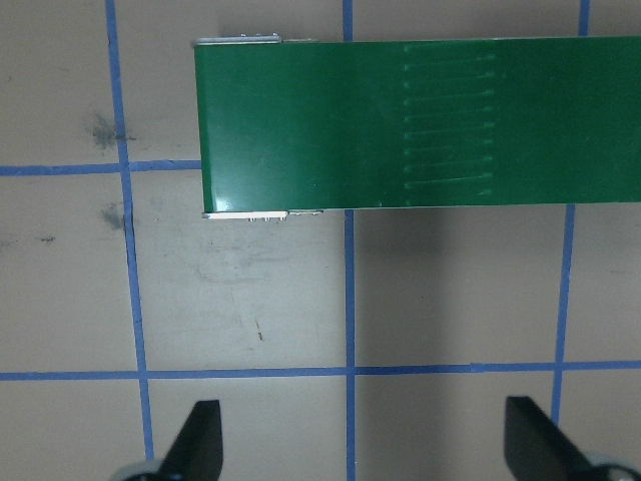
**Question:** I'm checking: point x=372, y=348 further than 70 cm from the camera? True or false?
**Answer:** False

**Question:** the depth at point x=30, y=292?
**Answer:** Around 52 cm

**Question:** Point x=272, y=102 further away than point x=145, y=357? True or false?
**Answer:** False

**Question:** State how much farther from the camera point x=442, y=392 is than point x=613, y=52.
**Answer:** Around 13 cm

**Question:** distance point x=613, y=52 and point x=442, y=392
**Answer:** Around 39 cm

**Question:** What is the distance between the camera and point x=280, y=413?
**Answer:** Around 55 cm

